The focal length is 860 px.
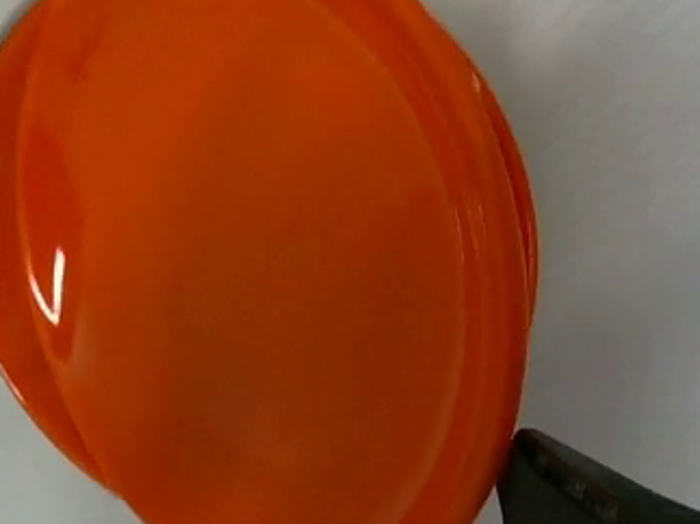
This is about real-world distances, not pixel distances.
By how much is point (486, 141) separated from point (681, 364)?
0.251 ft

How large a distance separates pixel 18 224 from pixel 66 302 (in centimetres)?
2.3

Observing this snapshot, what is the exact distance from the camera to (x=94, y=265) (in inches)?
8.13

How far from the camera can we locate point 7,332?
22.0cm

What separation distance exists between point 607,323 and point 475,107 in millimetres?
67

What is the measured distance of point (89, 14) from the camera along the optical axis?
19.0cm

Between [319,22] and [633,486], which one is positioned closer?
[633,486]

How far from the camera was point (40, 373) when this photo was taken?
8.74 inches

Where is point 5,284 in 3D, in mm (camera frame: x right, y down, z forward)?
(-91, 6, 218)

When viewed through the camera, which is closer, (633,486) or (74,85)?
(633,486)

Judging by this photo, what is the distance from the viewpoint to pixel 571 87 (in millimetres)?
199

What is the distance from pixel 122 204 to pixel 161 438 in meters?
0.060

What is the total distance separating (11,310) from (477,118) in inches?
5.11

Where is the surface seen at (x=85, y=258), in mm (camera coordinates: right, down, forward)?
(-66, -1, 207)

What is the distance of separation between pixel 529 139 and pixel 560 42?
0.022 m

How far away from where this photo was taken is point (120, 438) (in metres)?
0.214

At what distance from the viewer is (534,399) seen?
21.8cm

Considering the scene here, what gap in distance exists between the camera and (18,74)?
203 millimetres

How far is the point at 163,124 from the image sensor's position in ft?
0.638

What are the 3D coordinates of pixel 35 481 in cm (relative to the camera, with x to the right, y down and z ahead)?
(-10.0, 7.0, 25.9)
